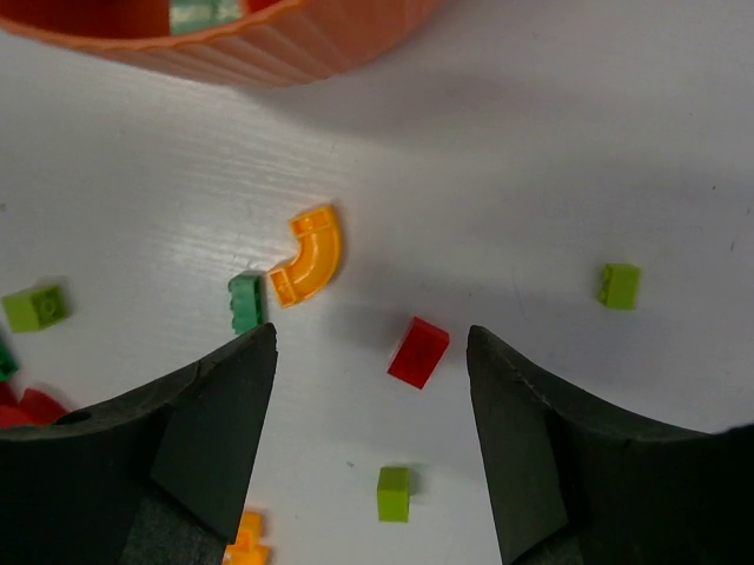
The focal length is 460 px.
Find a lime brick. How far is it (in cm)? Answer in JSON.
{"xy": [35, 308], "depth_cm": 18.7}
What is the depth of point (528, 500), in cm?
8.5
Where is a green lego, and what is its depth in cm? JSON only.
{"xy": [621, 277], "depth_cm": 16.9}
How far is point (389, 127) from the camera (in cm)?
16.8
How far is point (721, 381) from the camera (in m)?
0.183
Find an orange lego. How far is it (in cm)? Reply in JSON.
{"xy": [299, 279], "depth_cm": 18.1}
